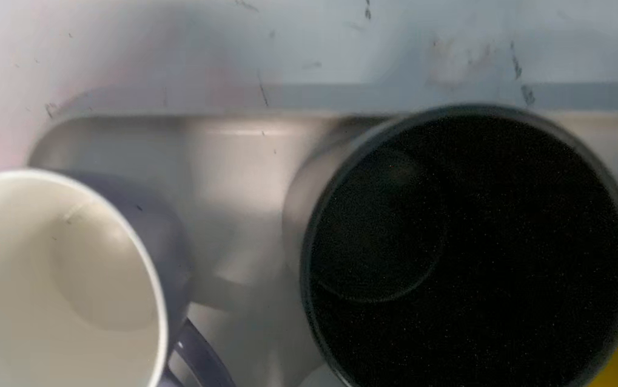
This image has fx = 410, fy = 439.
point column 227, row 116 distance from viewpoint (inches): 8
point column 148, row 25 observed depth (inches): 8
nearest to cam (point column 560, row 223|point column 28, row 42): point column 560, row 223
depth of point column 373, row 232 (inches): 8
